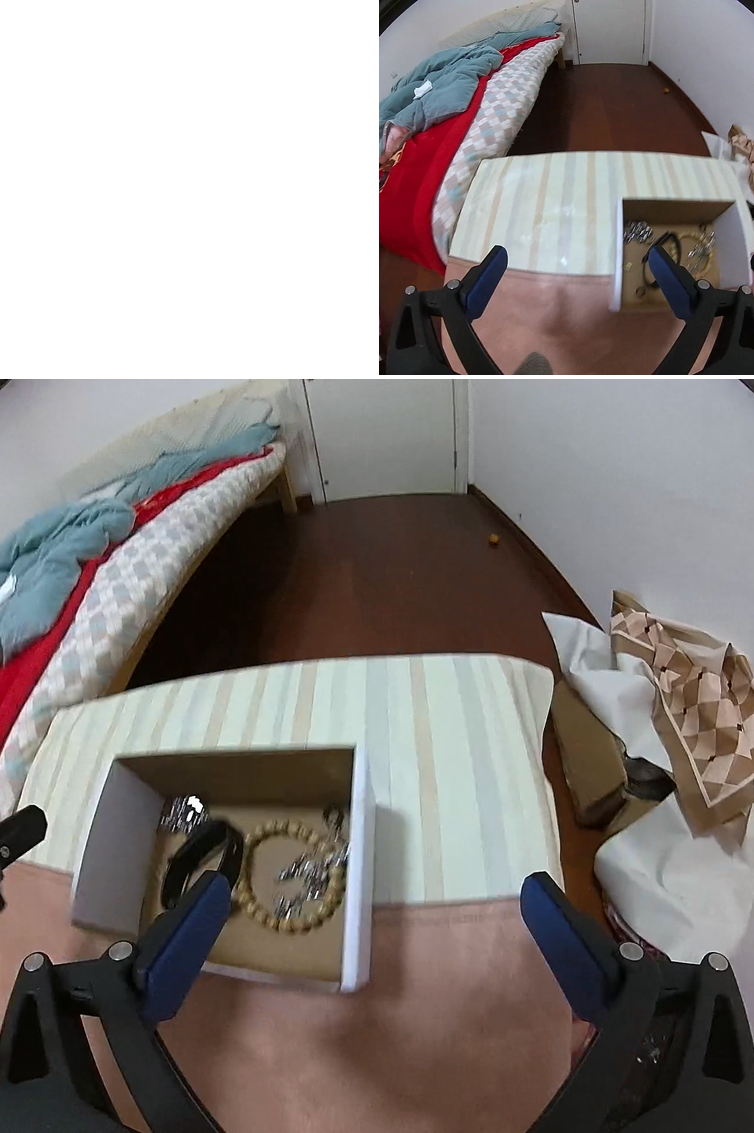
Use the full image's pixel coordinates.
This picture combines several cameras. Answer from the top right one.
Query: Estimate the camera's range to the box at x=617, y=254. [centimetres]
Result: roughly 15 centimetres
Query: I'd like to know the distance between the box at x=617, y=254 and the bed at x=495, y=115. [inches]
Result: roughly 18 inches
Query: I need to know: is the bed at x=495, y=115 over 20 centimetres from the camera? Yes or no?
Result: yes
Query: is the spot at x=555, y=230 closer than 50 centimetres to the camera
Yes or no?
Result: yes
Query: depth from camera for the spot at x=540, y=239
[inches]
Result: roughly 10 inches
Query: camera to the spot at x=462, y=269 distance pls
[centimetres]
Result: roughly 23 centimetres
